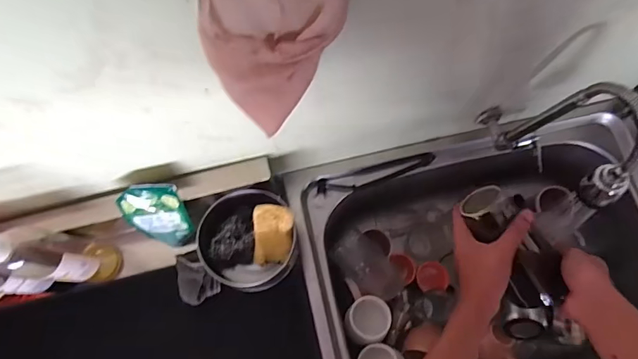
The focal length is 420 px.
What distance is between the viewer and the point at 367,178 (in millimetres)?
727

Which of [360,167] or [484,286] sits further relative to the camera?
[360,167]

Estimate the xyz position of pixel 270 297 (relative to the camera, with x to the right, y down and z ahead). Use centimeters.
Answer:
(-9.4, 23.2, 81.4)

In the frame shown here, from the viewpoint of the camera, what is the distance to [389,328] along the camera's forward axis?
70.2 cm

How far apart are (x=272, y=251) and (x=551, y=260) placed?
0.389 meters

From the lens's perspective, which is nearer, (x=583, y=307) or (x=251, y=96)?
(x=251, y=96)

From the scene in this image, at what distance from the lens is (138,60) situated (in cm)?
37.5

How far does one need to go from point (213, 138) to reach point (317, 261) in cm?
26.9

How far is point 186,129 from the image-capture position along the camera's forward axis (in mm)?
506

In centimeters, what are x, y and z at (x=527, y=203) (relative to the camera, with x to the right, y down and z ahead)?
(41.8, 4.8, 83.5)

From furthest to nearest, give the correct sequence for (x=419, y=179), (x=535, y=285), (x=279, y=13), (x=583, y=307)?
(x=419, y=179) → (x=535, y=285) → (x=583, y=307) → (x=279, y=13)

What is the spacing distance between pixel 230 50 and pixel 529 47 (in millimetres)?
351

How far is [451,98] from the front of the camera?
0.577m

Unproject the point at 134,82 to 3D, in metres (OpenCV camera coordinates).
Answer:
(-0.169, -0.088, 0.394)

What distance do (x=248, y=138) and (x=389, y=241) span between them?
368 mm

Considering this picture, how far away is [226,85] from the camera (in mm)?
399

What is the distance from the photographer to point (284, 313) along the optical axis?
82.2 centimetres

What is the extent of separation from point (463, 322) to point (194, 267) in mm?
378

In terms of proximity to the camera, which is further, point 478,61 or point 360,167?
point 360,167

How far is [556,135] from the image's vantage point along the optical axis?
2.451 ft

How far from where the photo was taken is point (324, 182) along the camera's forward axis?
720 millimetres

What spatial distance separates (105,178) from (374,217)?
527mm

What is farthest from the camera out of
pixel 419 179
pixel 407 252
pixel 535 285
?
pixel 419 179
